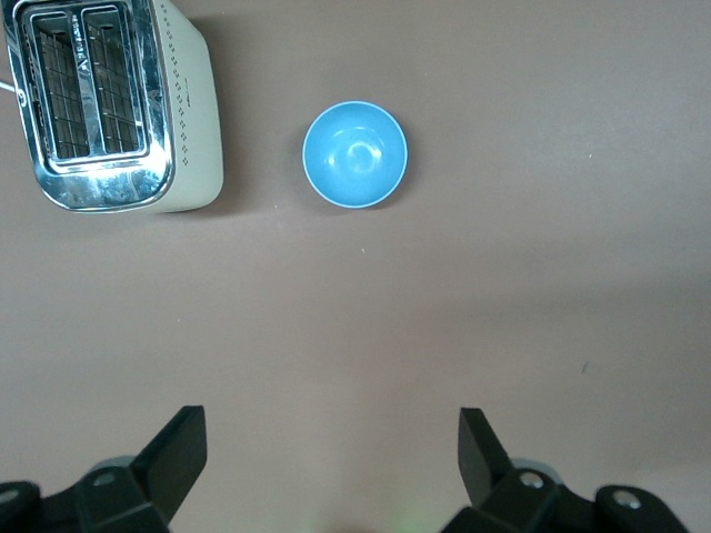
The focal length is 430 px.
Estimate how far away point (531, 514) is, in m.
0.094
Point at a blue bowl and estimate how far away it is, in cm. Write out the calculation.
Pixel: (353, 143)
Edges: (354, 101), (354, 207)
Size in pixels = 207 − 101 = 106 px
Actual size ≈ 13.5 cm
Distance from the camera = focal length × actual size ÷ size in pixels = 430 × 13.5 ÷ 106 = 54.8 cm
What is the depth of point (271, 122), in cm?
59.8
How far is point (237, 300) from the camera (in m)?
0.633
